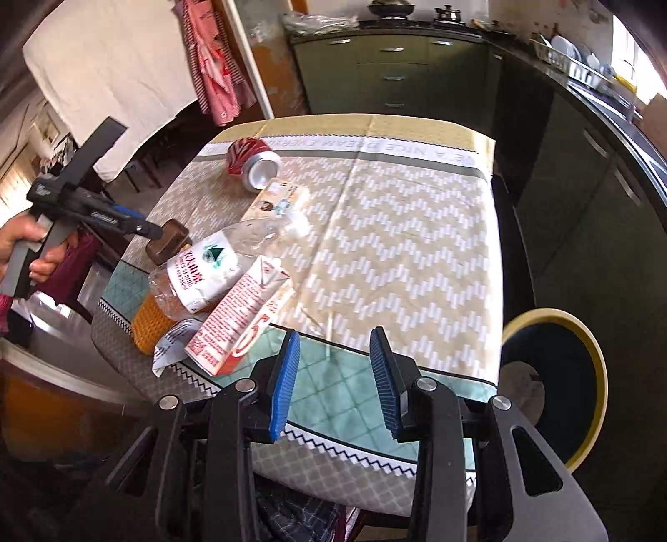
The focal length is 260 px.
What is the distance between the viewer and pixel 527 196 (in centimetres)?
85.9

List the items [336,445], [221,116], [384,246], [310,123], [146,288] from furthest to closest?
[221,116] > [310,123] > [146,288] > [384,246] > [336,445]

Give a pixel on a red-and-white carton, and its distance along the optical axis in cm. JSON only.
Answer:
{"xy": [239, 316], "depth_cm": 20.8}

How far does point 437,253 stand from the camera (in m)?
0.259

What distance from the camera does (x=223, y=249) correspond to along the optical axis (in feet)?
0.712

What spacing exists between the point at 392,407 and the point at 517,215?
1309mm

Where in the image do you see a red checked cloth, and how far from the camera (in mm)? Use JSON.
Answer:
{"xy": [216, 70], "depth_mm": 898}

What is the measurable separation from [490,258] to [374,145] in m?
0.257

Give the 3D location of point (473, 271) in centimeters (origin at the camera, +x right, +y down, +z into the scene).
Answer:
(14.9, -0.4, 24.0)

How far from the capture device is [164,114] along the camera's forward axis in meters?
0.810

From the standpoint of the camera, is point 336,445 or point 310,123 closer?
point 336,445

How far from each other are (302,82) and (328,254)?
6.133 feet

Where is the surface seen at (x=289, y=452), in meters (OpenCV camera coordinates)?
(-0.037, 0.155, 0.184)

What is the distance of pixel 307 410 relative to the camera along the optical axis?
0.203 meters

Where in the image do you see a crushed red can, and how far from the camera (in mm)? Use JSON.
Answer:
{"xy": [252, 160], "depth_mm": 312}

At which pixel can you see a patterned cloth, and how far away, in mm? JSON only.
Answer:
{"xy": [400, 217], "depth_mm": 292}

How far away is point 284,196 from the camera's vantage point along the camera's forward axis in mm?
318

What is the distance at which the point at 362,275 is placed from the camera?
0.262 m

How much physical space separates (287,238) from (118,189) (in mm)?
3174

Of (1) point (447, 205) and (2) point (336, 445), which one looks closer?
(2) point (336, 445)

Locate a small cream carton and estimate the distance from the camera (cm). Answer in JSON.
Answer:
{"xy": [277, 200], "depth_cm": 31.5}

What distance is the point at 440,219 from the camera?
28.1 cm

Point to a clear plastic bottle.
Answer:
[208, 267]
